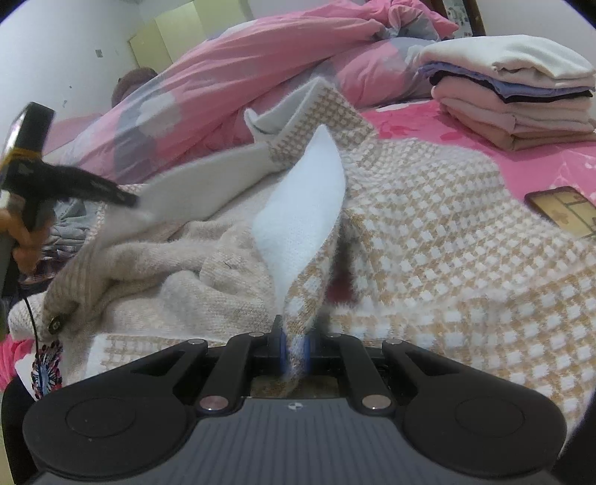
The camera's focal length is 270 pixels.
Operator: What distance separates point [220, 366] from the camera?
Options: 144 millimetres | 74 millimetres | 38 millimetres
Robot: 74 millimetres
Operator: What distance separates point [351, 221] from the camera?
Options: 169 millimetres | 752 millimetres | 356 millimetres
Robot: 169 millimetres
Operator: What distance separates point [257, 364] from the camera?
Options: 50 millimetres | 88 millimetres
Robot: 88 millimetres
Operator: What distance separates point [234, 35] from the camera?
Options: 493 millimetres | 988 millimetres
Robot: 493 millimetres
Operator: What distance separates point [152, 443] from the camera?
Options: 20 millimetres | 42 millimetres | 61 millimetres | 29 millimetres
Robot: 42 millimetres
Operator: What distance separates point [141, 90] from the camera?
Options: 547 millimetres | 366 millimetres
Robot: 547 millimetres
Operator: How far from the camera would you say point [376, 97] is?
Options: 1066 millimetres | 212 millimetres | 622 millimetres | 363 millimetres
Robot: 622 millimetres
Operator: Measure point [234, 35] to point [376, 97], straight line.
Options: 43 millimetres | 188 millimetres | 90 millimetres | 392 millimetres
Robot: 392 millimetres
